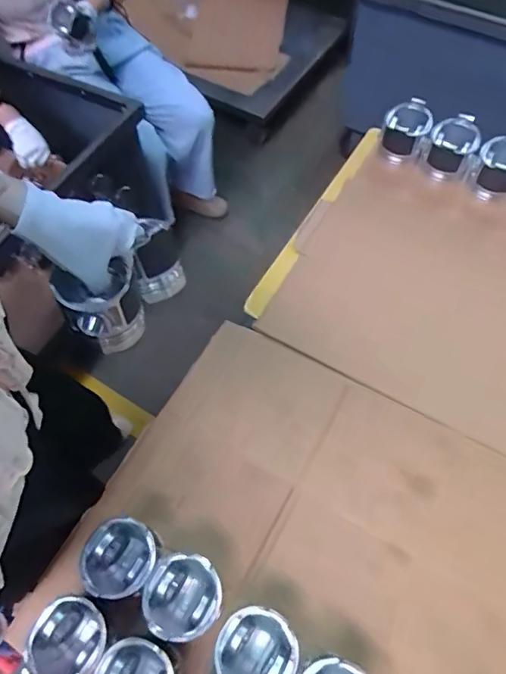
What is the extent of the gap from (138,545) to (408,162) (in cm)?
76.7

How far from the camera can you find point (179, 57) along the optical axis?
1.923 metres

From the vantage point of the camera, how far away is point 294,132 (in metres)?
1.813

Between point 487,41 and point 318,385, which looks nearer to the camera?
point 318,385

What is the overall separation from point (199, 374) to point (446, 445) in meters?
0.362

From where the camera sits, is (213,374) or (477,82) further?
(477,82)

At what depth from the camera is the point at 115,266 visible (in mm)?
527

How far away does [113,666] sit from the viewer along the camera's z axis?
500 millimetres

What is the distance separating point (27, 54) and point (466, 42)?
1.192m

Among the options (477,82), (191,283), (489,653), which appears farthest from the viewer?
(191,283)

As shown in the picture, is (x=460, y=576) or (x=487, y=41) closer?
(x=460, y=576)

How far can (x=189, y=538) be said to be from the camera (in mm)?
619

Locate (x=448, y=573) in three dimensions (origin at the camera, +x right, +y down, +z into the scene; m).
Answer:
(0.238, 0.289, 0.594)

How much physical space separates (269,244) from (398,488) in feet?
4.387

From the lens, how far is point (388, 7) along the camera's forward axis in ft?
4.600

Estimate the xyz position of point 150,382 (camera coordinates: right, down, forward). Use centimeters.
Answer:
(-27.7, 12.4, 131.3)

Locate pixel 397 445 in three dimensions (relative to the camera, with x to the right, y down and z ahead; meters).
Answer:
(0.199, 0.150, 0.672)

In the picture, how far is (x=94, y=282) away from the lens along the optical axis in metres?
0.510

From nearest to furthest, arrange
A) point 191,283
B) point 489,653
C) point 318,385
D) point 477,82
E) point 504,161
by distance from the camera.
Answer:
point 489,653
point 318,385
point 504,161
point 477,82
point 191,283

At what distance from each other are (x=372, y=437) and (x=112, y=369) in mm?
851

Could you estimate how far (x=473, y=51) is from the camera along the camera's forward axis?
4.476ft

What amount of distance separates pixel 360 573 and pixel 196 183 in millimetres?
1374

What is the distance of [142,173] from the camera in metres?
1.281
